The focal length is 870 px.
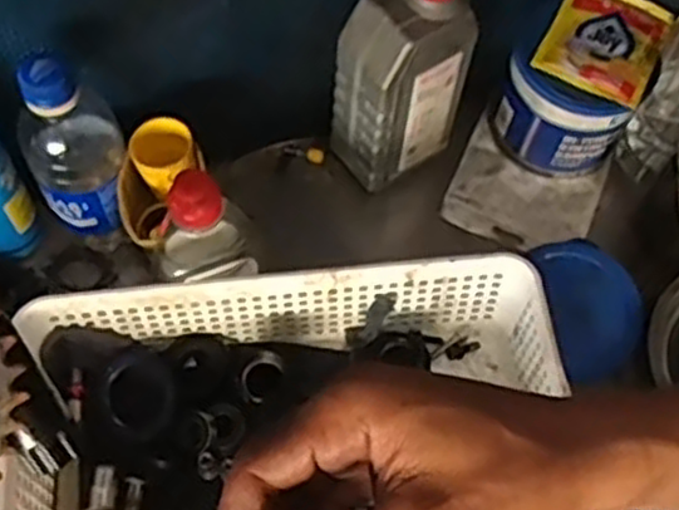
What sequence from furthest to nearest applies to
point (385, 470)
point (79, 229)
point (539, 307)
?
1. point (79, 229)
2. point (539, 307)
3. point (385, 470)

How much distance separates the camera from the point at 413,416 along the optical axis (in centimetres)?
27.7

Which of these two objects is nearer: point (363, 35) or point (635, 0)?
point (363, 35)

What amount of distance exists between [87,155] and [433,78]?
0.231 m

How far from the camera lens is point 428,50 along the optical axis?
569 mm

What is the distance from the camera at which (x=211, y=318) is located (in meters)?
0.568

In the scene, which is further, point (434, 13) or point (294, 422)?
point (434, 13)

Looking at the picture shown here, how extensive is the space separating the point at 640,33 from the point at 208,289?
364 millimetres

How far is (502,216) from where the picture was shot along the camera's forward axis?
0.667 metres

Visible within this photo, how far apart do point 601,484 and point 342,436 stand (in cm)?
8.9

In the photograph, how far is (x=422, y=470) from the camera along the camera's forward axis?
27.2cm

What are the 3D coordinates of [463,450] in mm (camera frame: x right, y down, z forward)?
(40, 62, 272)

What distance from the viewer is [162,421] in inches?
22.04

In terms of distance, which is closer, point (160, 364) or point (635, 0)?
point (160, 364)

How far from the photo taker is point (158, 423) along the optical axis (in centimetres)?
55.9

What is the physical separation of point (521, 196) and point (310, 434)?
44.1 cm

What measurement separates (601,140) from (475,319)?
16.8 centimetres

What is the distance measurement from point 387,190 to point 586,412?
1.292 feet

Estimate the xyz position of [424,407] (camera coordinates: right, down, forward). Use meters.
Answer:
(0.028, 0.050, 0.278)

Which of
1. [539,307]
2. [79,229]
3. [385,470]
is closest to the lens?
[385,470]

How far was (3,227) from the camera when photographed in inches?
23.23

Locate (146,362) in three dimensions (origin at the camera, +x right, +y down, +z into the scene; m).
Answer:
(-0.129, 0.072, 0.574)

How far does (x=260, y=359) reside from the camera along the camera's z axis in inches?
21.82
